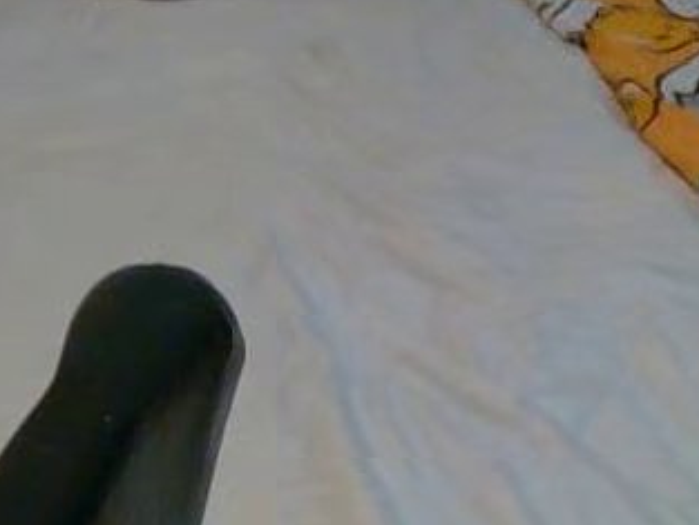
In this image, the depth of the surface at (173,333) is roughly 0.090 m.
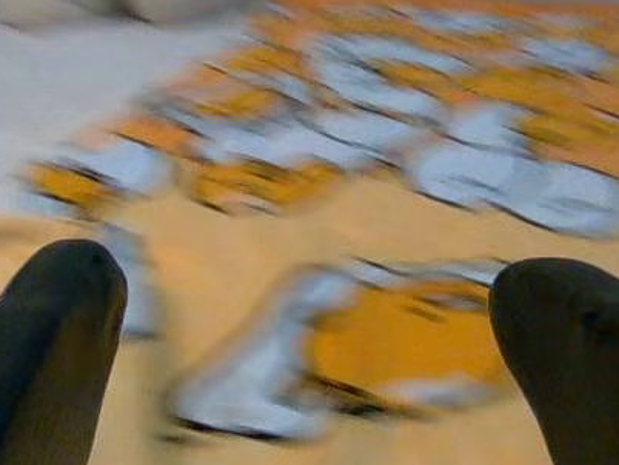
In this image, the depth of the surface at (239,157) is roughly 0.591 m.
